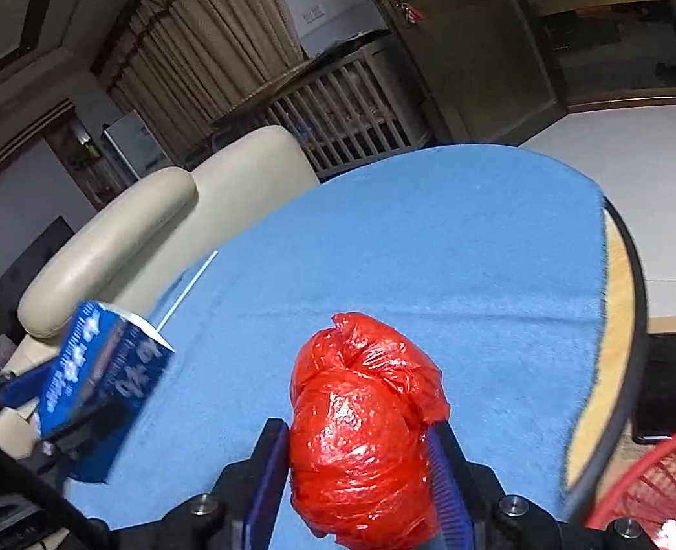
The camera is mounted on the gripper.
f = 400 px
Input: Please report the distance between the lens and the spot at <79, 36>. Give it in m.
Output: 3.00 meters
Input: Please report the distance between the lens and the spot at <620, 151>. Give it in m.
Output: 1.48 meters
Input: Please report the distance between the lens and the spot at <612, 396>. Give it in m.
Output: 0.20 meters
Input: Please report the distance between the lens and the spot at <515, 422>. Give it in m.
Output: 0.23 meters
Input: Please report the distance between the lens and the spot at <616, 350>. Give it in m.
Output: 0.22 meters
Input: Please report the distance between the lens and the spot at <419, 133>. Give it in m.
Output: 2.15 meters
